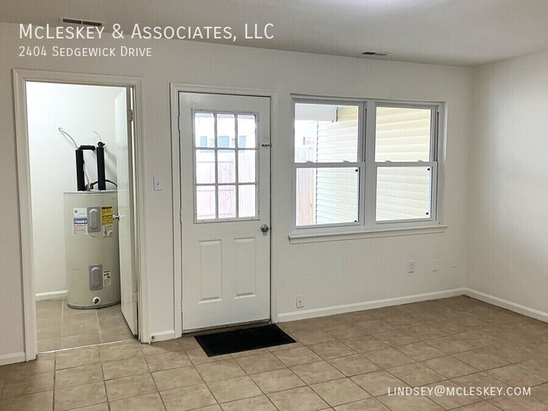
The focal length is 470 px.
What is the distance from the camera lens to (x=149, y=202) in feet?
12.1

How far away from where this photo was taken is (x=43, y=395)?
2.92 m

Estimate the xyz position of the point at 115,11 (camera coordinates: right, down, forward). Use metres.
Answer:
(-0.99, -1.21, 2.94)

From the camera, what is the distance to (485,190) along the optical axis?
487 cm

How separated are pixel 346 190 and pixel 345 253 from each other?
60 centimetres

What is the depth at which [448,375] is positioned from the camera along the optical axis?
3191mm

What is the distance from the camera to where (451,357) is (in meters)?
3.48

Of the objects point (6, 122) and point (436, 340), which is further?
point (436, 340)

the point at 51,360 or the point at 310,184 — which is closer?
the point at 51,360

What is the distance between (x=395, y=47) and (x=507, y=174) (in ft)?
5.76

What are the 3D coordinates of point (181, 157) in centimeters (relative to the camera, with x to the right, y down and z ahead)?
(-73, -39, 376)

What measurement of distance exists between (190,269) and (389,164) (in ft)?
7.21

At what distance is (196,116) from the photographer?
381cm

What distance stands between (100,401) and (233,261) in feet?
5.03

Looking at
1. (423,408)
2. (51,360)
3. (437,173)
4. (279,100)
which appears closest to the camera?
(423,408)

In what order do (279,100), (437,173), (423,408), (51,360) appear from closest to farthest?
1. (423,408)
2. (51,360)
3. (279,100)
4. (437,173)

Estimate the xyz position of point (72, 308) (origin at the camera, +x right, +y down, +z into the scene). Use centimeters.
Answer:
(-199, 102, 469)

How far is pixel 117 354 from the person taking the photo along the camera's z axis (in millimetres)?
3527

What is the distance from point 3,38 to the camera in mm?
3195

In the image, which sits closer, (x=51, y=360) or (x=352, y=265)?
(x=51, y=360)

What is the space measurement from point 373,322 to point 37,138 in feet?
12.4

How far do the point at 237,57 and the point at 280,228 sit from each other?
4.88 ft

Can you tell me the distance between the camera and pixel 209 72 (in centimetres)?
379
